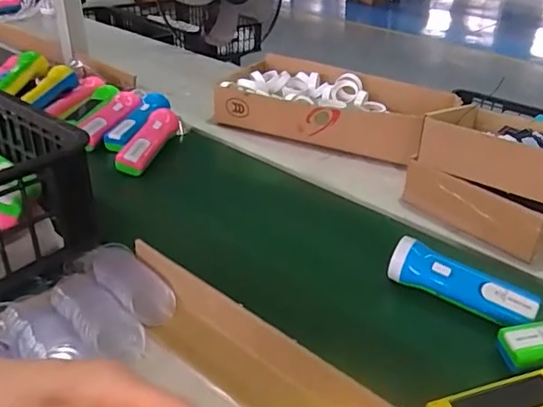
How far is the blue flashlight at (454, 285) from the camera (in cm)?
57.6
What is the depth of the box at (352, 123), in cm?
96.8
